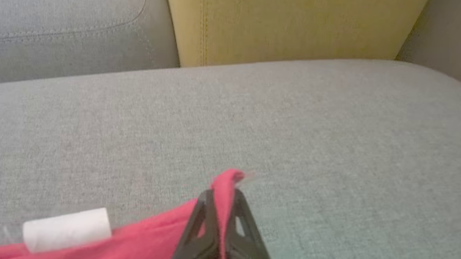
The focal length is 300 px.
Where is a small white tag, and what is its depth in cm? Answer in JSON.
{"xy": [68, 230], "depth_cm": 15.1}
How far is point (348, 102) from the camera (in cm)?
24.2
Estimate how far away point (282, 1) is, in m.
0.32
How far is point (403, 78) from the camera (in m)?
0.28
